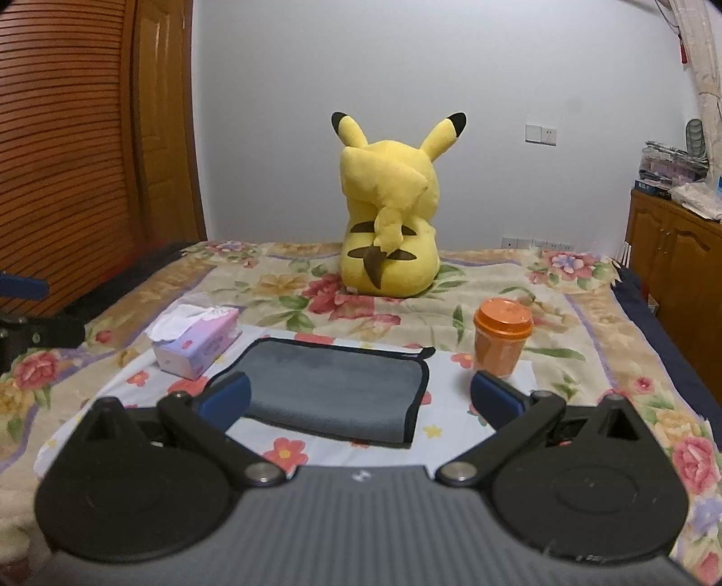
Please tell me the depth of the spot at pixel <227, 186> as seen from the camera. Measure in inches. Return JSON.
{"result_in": 73.1}
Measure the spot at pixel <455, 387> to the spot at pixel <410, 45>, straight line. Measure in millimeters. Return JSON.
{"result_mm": 1618}
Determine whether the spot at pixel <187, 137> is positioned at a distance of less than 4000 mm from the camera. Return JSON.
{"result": true}
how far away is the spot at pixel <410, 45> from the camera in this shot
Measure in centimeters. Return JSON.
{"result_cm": 131.2}
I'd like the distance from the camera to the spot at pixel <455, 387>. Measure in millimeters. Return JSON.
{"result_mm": 473}
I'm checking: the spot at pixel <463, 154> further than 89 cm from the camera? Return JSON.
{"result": true}
